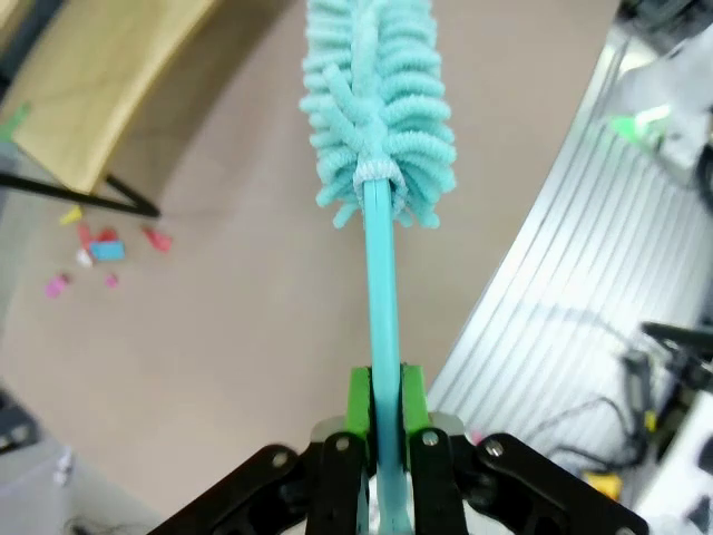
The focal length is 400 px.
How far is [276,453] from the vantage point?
0.329 ft

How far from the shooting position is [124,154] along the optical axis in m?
0.464

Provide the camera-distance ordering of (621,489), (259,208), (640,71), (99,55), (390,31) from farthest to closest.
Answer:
(621,489)
(640,71)
(259,208)
(99,55)
(390,31)

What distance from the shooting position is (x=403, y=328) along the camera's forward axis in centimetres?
47.2

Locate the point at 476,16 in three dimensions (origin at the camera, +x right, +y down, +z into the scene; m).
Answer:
(0.159, -0.351, 0.458)

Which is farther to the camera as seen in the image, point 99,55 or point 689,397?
point 689,397

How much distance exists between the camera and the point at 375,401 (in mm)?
131

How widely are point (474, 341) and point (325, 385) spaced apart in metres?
0.264

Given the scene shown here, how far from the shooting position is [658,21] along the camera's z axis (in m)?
1.252

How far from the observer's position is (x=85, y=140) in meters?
0.303

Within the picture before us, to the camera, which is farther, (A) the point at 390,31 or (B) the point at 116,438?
(B) the point at 116,438

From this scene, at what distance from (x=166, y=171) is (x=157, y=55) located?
0.623ft

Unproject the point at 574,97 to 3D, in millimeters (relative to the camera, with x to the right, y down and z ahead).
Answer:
(293, -241, 463)

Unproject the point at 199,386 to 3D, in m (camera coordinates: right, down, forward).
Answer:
(-0.203, 0.142, 0.473)

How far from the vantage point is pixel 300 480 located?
9.7 cm

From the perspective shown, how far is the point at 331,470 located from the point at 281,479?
0.043ft

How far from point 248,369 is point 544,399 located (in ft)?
1.580

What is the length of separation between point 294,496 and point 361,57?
0.146 metres

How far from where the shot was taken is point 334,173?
0.481ft

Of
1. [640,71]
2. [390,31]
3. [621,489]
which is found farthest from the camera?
[621,489]

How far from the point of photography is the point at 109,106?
301 mm

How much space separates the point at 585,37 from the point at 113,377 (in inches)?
32.80

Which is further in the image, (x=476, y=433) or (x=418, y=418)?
(x=476, y=433)
